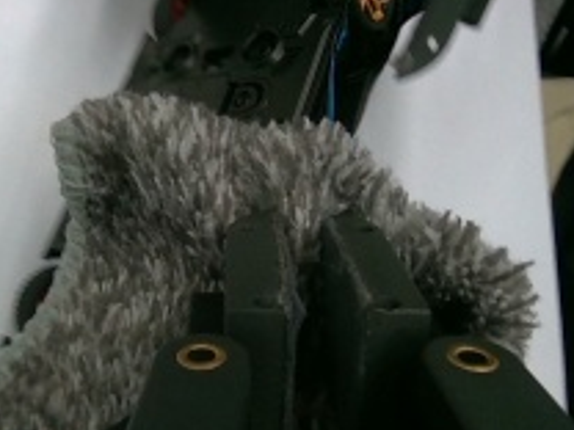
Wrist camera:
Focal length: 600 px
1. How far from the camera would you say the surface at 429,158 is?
I'd estimate 0.200m.
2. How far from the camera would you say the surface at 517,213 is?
I'd estimate 0.199m.
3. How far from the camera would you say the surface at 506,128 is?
I'd estimate 0.210m.
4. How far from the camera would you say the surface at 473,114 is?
I'd estimate 0.210m.
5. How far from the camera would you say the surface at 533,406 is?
I'd estimate 0.063m.
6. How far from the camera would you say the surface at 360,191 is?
I'd estimate 0.112m.
